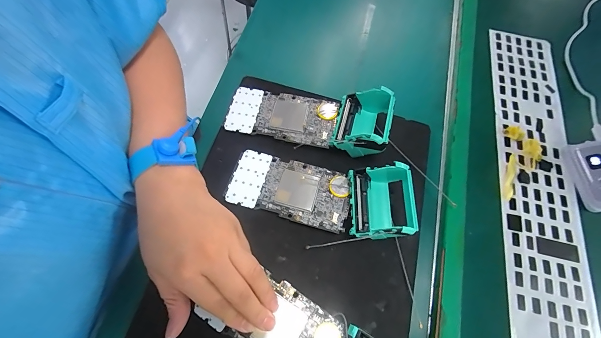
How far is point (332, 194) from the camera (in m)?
0.262
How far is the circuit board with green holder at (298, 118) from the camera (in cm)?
31.8
